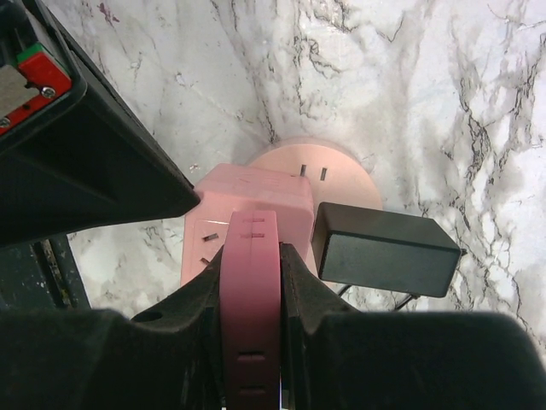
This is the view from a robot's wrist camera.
Pixel <10, 161> appears at a camera distance of 3.5 inches.
In this photo, of pixel <484, 385> and pixel <287, 168>, the more distant one is pixel <287, 168>.
The image puts pixel <531, 137> at a depth of 8.6 inches.
In this image, the depth of pixel <263, 40> is roughly 8.2 inches.
Measured from the camera, pixel <19, 273> is 10.8 inches away.
From where the picture was taken, pixel <117, 48> is about 8.4 inches away.
